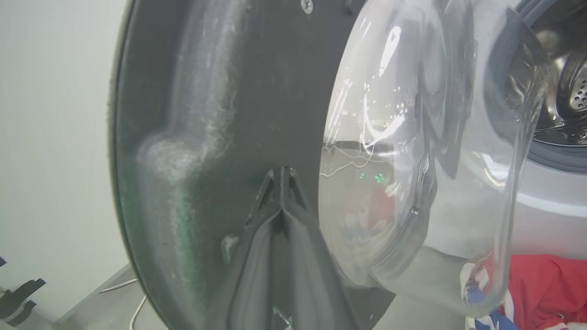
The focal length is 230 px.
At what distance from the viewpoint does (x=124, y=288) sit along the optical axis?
78.8 centimetres

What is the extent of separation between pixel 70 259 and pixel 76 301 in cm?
15.5

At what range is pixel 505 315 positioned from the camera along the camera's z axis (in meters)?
0.374

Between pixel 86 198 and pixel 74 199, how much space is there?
0.027 meters

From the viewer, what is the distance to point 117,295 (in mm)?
765

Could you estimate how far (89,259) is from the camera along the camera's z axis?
2.168 ft

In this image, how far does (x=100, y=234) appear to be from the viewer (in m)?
0.669

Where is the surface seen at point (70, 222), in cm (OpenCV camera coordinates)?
(-61.4, 17.9, 60.4)

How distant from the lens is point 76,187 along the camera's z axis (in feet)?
1.953

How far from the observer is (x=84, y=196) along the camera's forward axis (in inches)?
24.14

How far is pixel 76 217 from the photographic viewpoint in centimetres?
61.2

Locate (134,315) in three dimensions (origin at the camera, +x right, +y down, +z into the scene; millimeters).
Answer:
(-494, 496, 686)

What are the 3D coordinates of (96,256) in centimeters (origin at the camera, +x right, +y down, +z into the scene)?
(-60.0, 30.2, 67.3)

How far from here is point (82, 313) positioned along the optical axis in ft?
2.347
